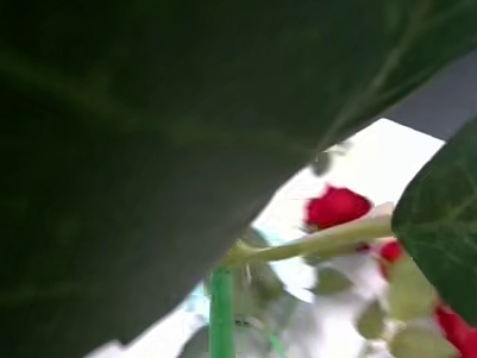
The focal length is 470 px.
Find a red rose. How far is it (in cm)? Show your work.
Location: (334, 206)
Edge pixels: (305, 214), (364, 196)
Apparent size = √((364 - 305)² + (214 - 196)²) = 62 px
True size ≈ 6.9 cm
Depth = focal length × true size / apparent size = 470 × 6.9 / 62 = 52.3 cm
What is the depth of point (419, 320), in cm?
41.6
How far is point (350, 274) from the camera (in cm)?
53.2
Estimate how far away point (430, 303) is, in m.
0.408
